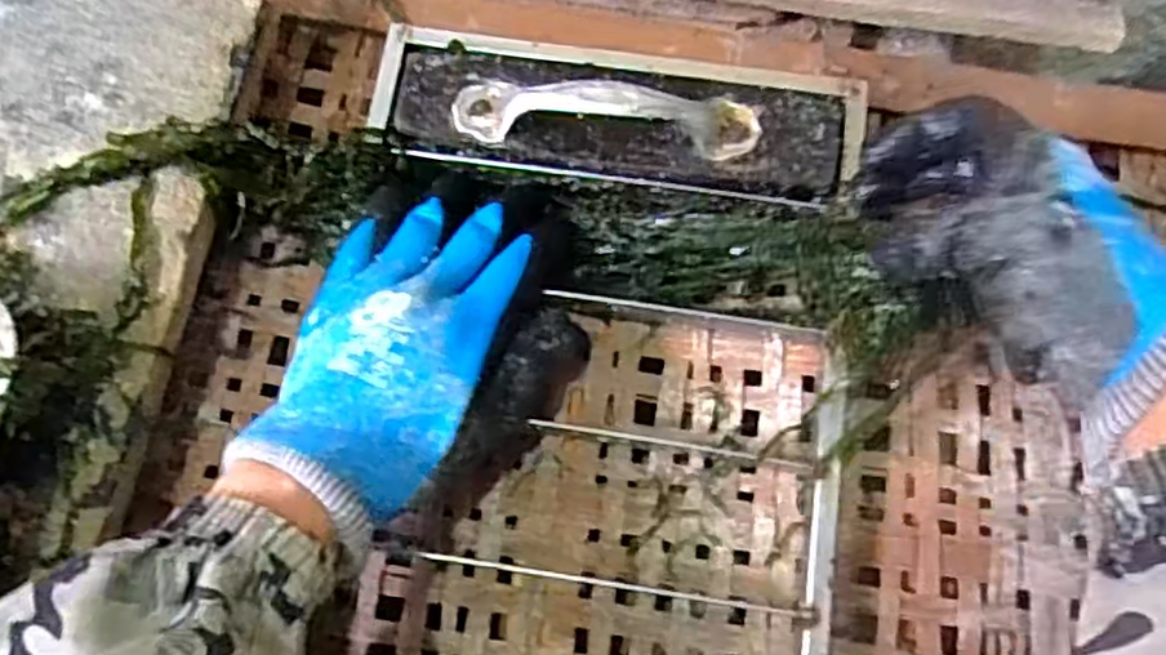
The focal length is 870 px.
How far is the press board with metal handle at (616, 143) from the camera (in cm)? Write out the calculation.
Endpoints: (395, 92), (842, 152)
True span ≈ 22.0 cm
Span in pixels = √((842 − 395)² + (152 − 92)²) = 451 px
Depth = focal length × true span ÷ span in pixels = 870 × 22.0 ÷ 451 = 42.4 cm
